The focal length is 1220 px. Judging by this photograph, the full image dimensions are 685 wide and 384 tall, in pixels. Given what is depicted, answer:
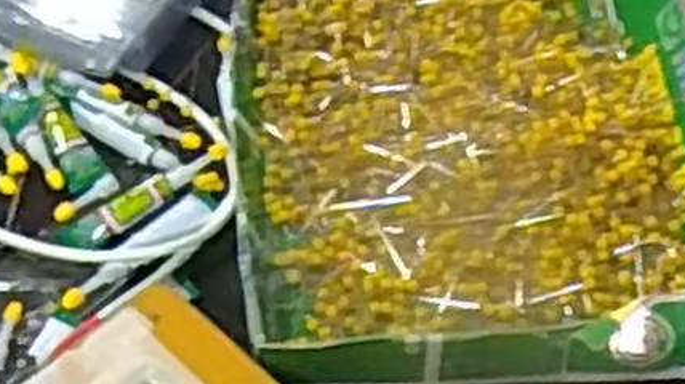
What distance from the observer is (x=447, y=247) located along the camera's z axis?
544 mm

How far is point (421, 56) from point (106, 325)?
209 mm

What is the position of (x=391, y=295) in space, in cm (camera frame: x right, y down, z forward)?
(2.1, 4.5, 53.3)

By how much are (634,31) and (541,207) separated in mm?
142

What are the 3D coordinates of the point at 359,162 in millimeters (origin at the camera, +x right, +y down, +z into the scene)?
(8, -14, 571)

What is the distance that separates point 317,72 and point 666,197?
178mm

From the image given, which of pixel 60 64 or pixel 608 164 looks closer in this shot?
pixel 608 164

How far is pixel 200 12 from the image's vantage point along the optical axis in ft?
2.12

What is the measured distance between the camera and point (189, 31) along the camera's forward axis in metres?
0.64

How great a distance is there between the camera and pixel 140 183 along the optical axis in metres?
0.58

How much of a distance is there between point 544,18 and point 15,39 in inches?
10.70

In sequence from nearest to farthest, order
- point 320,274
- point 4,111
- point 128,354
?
point 128,354
point 320,274
point 4,111

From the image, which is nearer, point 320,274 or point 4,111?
point 320,274

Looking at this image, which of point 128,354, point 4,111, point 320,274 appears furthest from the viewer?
point 4,111

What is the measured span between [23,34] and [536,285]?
0.29 m

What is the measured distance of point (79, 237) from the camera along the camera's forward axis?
0.56m

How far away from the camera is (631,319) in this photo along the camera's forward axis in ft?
1.60

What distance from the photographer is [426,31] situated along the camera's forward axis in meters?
0.61

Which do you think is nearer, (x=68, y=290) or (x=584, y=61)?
(x=68, y=290)

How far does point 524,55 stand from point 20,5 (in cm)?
26.1

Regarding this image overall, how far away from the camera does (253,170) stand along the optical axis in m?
0.56

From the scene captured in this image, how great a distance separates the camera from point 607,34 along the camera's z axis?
635mm

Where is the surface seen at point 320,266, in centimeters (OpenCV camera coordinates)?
(-1.0, 3.3, 54.2)
